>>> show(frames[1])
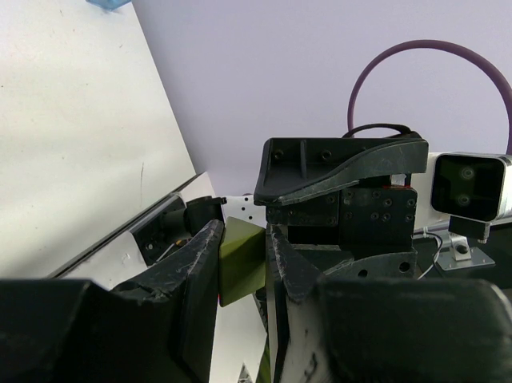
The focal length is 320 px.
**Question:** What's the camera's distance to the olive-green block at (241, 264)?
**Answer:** 5.4 inches

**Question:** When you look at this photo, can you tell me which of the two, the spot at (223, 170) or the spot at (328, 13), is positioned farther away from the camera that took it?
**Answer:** the spot at (223, 170)

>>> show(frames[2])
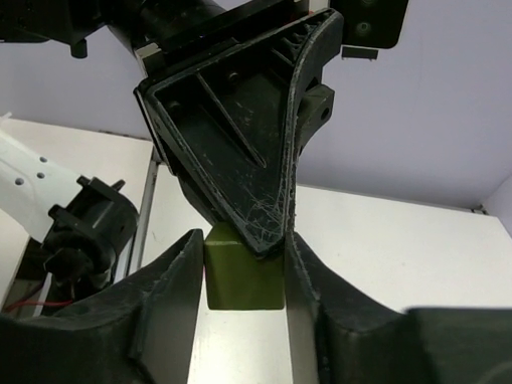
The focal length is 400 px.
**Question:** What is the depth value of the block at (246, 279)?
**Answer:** 5.9 inches

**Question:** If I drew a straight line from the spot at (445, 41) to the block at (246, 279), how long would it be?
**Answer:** 24.2 inches

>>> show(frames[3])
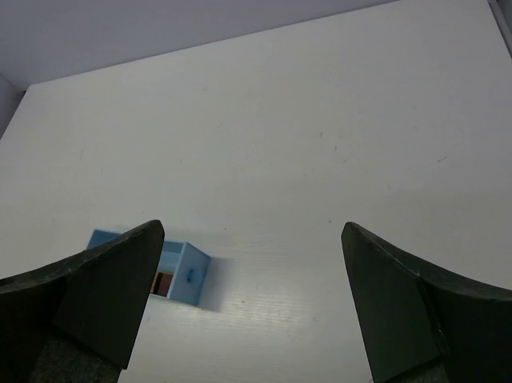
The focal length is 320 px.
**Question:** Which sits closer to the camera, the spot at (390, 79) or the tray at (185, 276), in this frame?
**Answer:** the tray at (185, 276)

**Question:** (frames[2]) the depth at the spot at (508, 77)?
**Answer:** 26.0 inches

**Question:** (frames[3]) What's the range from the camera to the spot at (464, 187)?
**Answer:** 15.9 inches

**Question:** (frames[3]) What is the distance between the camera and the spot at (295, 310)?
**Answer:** 15.7 inches

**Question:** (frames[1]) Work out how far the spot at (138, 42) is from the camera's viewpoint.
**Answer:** 29.1 inches

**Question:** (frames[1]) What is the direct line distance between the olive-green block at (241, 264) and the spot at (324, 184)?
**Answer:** 2.2 inches

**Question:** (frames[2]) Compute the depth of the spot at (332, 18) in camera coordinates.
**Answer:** 7.4 inches

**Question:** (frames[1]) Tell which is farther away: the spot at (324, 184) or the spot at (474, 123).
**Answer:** the spot at (474, 123)

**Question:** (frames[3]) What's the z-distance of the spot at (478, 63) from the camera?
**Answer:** 19.0 inches

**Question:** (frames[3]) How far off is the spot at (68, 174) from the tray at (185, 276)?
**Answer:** 15.9 inches

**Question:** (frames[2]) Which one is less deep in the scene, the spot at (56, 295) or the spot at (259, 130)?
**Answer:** the spot at (259, 130)

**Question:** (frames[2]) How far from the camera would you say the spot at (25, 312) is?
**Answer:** 17.6 inches

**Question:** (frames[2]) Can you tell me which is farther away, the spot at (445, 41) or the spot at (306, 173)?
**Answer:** the spot at (306, 173)

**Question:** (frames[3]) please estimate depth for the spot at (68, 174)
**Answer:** 25.1 inches

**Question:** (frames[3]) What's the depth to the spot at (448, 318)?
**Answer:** 2.5 inches

